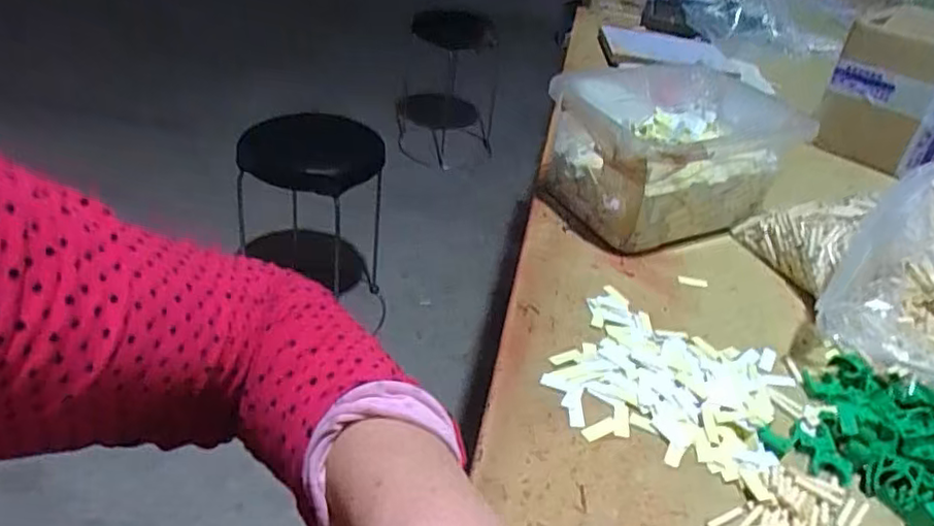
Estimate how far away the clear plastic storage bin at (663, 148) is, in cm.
69.8
